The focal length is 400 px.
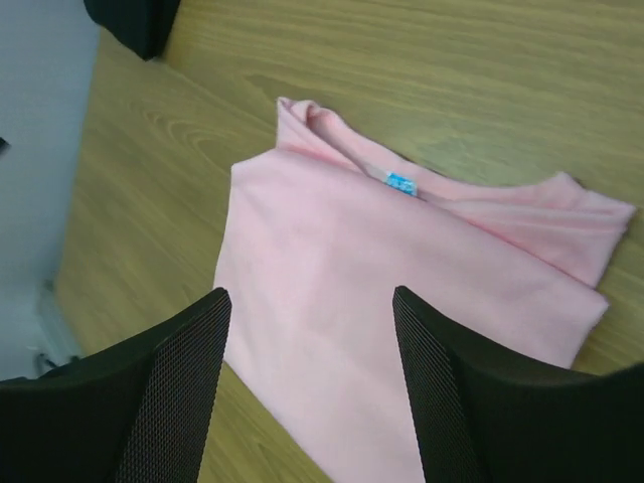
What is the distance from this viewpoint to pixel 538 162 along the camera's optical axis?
201 millimetres

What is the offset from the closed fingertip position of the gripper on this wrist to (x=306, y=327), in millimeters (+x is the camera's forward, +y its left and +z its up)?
(122, 7, -37)

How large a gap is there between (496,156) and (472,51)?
0.062 metres

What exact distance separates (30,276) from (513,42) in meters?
0.795

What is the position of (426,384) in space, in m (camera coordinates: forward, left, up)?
(0.104, -0.027, -0.037)

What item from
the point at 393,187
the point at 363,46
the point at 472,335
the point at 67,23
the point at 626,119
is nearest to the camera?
the point at 472,335

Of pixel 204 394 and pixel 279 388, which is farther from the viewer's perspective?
pixel 279 388

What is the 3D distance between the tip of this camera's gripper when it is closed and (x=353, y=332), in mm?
106

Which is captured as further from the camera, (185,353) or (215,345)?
(215,345)

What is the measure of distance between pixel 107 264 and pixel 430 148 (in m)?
0.473

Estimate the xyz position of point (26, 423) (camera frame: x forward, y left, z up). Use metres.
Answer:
(0.051, 0.039, -0.023)

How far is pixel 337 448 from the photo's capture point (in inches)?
10.16

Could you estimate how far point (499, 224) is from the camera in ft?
0.701

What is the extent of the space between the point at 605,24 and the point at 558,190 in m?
0.078

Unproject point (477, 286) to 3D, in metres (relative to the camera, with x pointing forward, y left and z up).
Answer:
(0.220, -0.085, -0.023)

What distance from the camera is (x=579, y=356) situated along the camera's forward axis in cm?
19.1

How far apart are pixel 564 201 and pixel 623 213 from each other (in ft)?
0.081

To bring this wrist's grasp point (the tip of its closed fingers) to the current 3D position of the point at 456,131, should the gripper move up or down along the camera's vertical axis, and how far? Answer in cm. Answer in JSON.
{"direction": "up", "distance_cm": 8.4}

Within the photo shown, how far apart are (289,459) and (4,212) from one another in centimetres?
58.9

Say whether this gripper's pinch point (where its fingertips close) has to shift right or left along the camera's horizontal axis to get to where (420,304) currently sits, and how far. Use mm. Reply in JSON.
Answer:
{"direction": "right", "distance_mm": 35}

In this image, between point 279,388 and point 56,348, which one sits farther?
point 56,348

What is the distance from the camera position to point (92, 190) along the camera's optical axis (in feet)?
1.866

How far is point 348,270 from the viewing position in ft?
0.815

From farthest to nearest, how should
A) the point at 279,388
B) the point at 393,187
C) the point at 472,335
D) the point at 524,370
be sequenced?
the point at 279,388, the point at 393,187, the point at 472,335, the point at 524,370

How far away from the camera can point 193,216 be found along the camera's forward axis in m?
0.399

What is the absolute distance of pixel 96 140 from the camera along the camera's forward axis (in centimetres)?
55.4

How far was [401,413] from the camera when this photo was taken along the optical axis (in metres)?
0.226
